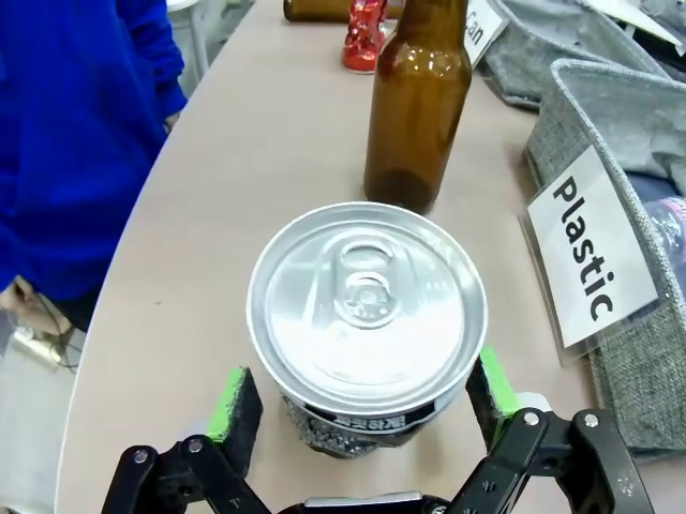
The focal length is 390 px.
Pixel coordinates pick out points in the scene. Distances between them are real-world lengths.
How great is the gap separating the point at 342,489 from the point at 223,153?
25.7cm

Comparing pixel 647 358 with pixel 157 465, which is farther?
pixel 647 358

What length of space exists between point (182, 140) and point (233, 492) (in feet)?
0.996

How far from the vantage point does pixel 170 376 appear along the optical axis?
19.6cm

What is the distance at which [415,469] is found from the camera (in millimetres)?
174

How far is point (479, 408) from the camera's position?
0.122 meters

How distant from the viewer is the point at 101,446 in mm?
168

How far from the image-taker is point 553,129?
24.5cm

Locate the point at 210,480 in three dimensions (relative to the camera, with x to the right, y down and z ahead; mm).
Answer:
(-32, 52, 79)

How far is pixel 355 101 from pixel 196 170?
0.160m

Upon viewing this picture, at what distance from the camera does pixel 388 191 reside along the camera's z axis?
9.75 inches

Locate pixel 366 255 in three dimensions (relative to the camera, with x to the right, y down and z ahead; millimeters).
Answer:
(5, -2, 91)

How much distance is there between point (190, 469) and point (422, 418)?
2.38 inches

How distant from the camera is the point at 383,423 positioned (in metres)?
0.076

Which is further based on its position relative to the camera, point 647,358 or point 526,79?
point 526,79

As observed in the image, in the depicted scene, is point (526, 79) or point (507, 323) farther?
point (526, 79)

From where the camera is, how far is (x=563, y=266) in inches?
8.66

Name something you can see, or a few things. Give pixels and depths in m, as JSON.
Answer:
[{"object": "brown bottle", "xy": [417, 107], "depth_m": 0.191}, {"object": "upright black can", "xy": [368, 311], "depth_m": 0.084}]
